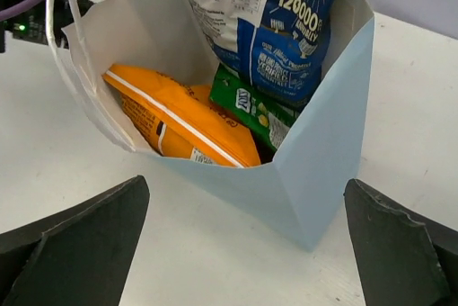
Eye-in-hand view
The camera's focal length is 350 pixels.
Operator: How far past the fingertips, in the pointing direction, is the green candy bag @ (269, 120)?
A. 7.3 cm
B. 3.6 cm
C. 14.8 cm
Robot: C.
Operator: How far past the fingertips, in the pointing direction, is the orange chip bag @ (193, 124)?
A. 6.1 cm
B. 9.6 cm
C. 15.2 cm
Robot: B.
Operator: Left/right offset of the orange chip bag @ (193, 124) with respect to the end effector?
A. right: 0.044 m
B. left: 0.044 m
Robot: B.
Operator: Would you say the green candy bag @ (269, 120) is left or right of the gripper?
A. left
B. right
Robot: B.
